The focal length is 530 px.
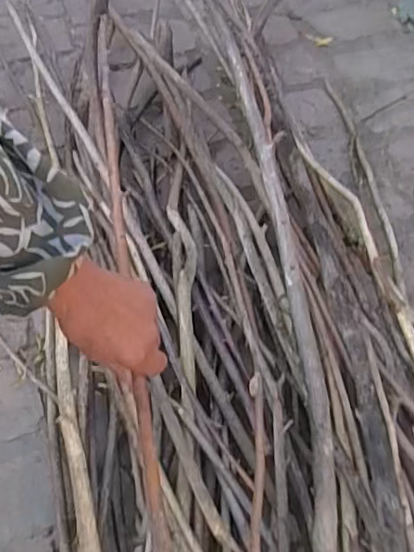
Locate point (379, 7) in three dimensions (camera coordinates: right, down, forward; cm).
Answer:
(43.4, -67.8, 130.6)

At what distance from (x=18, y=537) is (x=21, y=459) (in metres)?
0.105

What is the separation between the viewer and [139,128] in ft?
3.501

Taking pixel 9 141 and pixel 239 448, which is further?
pixel 239 448

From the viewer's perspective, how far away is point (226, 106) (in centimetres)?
113.8

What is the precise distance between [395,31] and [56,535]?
50.48 inches

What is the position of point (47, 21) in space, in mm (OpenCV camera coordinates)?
(-372, -595, 1204)

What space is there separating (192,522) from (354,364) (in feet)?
0.921

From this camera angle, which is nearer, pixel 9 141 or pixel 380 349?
pixel 9 141

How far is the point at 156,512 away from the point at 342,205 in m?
0.675

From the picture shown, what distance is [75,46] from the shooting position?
1.173 metres

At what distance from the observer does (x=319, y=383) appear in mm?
626

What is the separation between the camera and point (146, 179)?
3.181 ft

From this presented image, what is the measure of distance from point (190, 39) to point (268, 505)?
990 mm

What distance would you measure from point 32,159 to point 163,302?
48.1 cm

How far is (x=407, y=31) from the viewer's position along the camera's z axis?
127.1 centimetres

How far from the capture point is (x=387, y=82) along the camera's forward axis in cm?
119.6

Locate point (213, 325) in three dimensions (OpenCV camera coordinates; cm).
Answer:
(0.9, 7.4, 81.5)

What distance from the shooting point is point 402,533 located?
0.571 m

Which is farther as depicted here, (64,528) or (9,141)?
(64,528)

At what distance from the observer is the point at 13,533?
769 mm
